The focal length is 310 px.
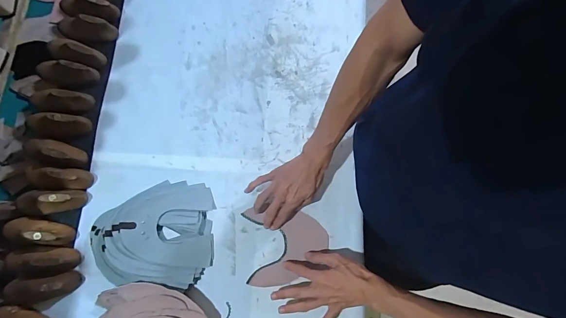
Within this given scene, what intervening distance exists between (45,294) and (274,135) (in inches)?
20.76

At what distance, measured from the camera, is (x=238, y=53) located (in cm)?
72.2

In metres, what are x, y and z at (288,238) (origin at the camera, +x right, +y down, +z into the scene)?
(0.010, 0.161, 0.629)

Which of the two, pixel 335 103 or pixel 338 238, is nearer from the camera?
pixel 335 103

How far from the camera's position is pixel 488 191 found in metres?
0.272

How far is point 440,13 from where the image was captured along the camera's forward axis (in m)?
0.282

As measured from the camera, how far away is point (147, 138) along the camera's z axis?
2.227ft

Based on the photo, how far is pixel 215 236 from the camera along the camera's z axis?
2.074ft

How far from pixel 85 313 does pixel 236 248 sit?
0.318 m

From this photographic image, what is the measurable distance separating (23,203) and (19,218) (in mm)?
43

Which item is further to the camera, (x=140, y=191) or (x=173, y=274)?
(x=140, y=191)

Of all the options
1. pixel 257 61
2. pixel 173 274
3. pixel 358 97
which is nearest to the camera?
pixel 358 97

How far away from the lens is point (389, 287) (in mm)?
480

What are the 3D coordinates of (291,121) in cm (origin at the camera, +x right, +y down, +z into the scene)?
(1.8, -8.3, 68.3)

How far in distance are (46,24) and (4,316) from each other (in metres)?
0.755

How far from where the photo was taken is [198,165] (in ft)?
2.179

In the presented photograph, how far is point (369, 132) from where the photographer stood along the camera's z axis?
51.7 centimetres

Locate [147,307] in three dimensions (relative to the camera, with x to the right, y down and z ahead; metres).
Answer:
(-0.246, 0.269, 0.564)

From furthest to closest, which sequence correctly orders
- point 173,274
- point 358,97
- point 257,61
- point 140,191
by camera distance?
point 257,61 > point 140,191 > point 173,274 > point 358,97

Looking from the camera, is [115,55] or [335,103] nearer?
[335,103]

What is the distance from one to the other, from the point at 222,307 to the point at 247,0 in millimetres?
685

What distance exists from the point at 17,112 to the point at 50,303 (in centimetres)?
53.2

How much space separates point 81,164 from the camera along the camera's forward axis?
654 millimetres
